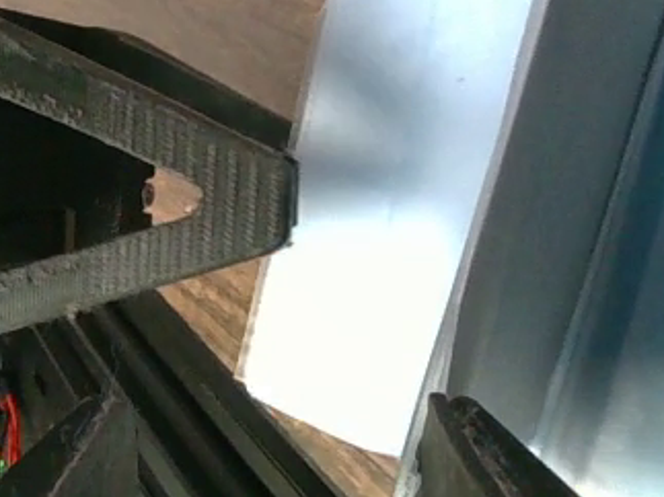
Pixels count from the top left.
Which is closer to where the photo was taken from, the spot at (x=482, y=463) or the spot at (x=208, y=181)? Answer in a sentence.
That would be the spot at (x=482, y=463).
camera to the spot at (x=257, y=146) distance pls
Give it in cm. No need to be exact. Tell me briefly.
Looks like 13 centimeters.
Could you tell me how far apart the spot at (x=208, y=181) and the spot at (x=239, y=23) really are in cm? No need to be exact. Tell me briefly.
Approximately 12 centimeters.
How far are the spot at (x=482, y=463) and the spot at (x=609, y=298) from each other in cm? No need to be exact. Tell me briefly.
Around 6 centimeters, point to point.
